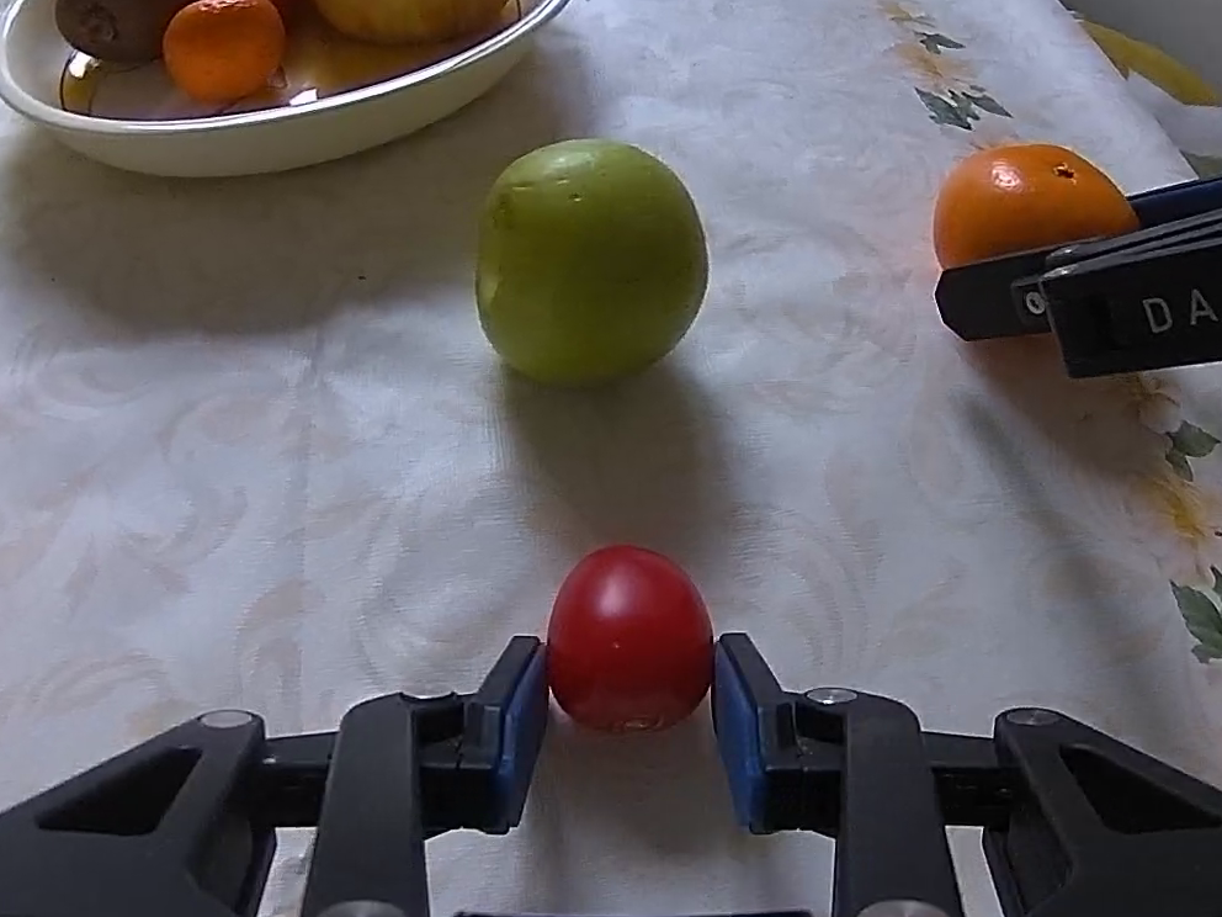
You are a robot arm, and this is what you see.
Operator: Seen from the camera, does the small mandarin appear closer or farther than the small red tomato at x=631, y=653?
Robot: farther
Operator: Toward which side of the frame must the large green round fruit at x=589, y=259 be moved to get to the small mandarin? Say left or right.
Robot: left
Operator: Which is it in the photo: is the small red tomato at x=631, y=653 to the left or to the right of the small mandarin?
Robot: right
